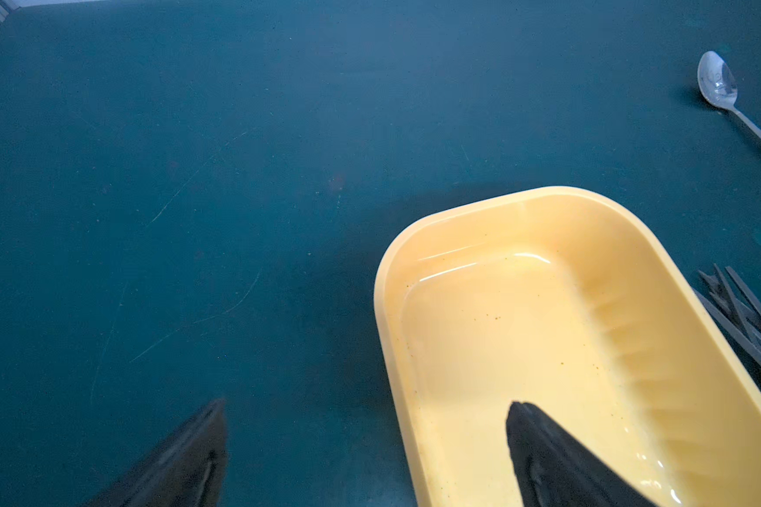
Is the spoon or the glossy yellow plastic storage box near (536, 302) nearer my end effector?
glossy yellow plastic storage box
